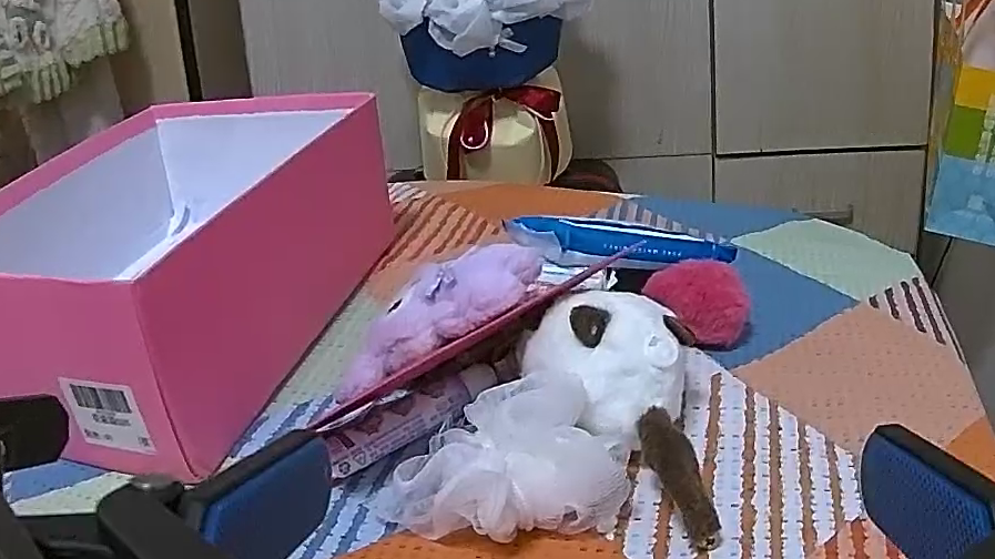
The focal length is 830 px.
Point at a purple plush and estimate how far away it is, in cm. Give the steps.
Pixel: (449, 305)
Edges: (355, 352), (532, 248)
Size in the image = √((532 - 355)² + (352 - 248)²) = 205 px
Real size ≈ 10.6 cm
Depth = focal length · real size / size in the image = 830 · 10.6 / 205 = 42.9 cm
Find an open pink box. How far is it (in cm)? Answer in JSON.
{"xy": [171, 288], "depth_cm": 32.9}
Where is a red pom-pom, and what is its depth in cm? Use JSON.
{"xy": [704, 300], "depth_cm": 43.8}
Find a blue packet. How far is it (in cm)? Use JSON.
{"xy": [625, 237], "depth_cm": 47.6}
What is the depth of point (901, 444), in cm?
11.7
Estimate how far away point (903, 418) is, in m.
0.385
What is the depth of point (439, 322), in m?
0.392
